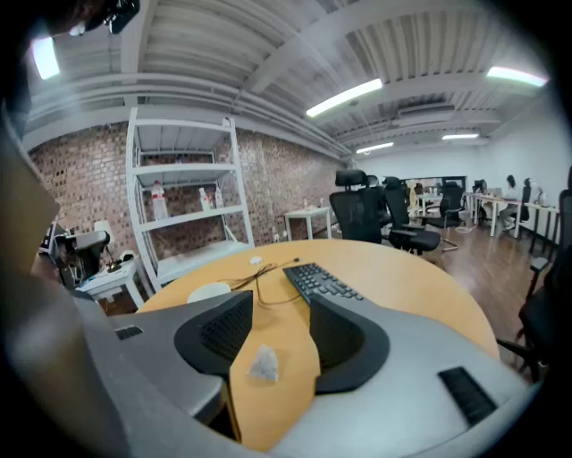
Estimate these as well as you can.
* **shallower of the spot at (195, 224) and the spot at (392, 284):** the spot at (392, 284)
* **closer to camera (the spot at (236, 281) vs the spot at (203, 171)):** the spot at (236, 281)
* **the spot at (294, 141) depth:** 2.59 m
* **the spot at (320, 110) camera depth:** 1.59 m
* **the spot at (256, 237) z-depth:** 2.10 m
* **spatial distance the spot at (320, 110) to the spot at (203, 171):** 1.82 m
